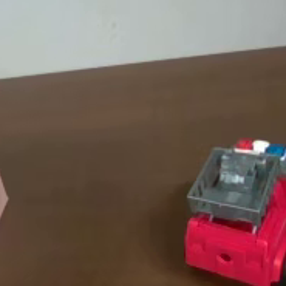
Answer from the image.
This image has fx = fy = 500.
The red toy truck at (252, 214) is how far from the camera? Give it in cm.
Estimated at 25.9 cm.

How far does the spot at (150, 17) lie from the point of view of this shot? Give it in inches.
Looks like 23.2 in.

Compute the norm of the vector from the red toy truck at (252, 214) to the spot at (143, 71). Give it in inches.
Roughly 14.5 in.

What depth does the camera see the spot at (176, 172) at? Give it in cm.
I'd estimate 42.1 cm.

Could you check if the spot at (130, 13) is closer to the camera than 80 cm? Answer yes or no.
yes

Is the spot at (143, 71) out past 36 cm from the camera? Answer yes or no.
yes

